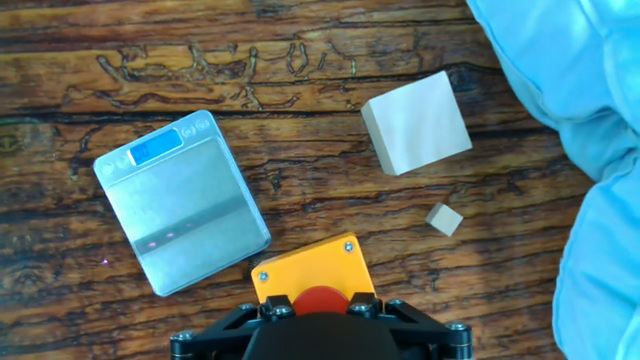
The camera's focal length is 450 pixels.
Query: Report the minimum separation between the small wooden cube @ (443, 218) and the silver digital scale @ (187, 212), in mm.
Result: ~131 millimetres.
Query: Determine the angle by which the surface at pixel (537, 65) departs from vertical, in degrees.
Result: ~29 degrees.
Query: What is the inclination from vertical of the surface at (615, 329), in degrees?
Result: ~14 degrees.
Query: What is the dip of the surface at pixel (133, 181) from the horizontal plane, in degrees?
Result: ~1 degree.
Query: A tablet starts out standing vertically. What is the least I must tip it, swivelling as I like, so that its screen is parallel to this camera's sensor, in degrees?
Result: ~88 degrees.
